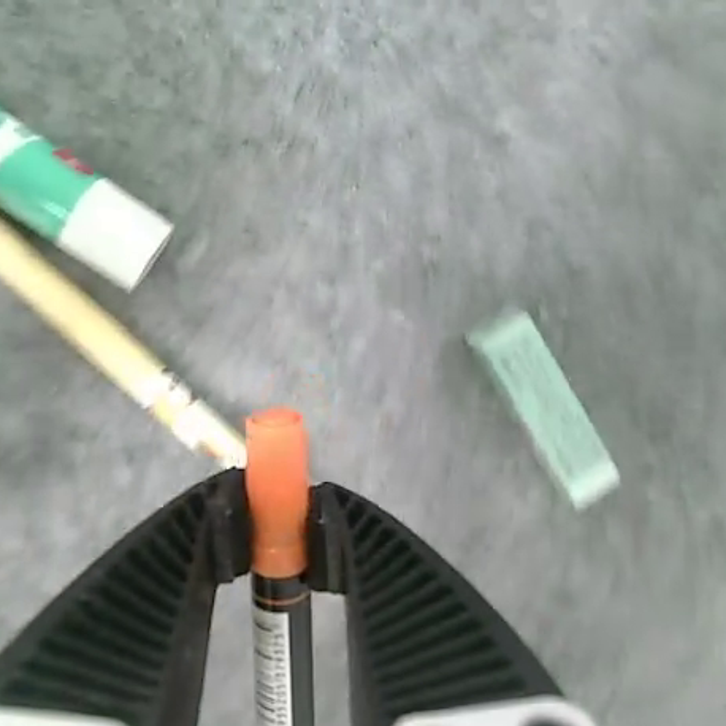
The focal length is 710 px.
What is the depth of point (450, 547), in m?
0.225
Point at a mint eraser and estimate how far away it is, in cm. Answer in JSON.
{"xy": [541, 406], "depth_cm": 21.6}
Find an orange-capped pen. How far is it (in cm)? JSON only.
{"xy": [276, 466], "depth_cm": 12.1}
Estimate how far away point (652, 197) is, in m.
0.210
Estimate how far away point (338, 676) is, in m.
0.229
